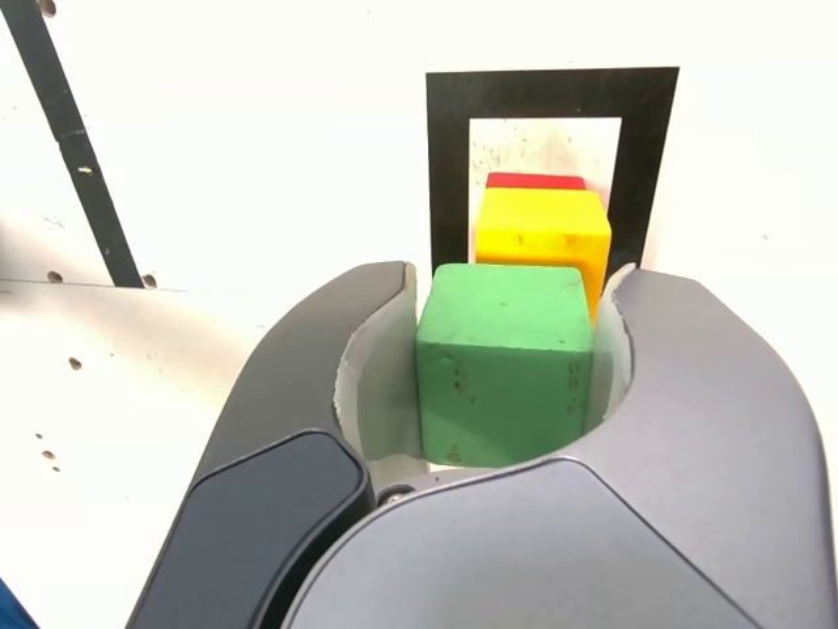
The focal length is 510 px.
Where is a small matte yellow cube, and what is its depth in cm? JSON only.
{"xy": [537, 228], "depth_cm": 15.2}
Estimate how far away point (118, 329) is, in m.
0.317
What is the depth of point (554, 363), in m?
0.108
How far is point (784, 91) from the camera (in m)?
0.190
